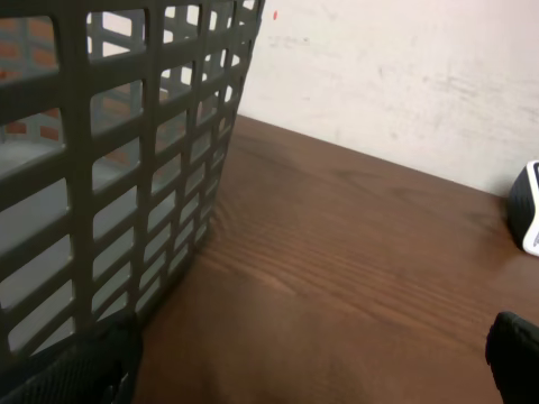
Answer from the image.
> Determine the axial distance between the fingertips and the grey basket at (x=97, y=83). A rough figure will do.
4 cm
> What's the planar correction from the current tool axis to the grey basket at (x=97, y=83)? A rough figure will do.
Left: 6 cm, up: 6 cm
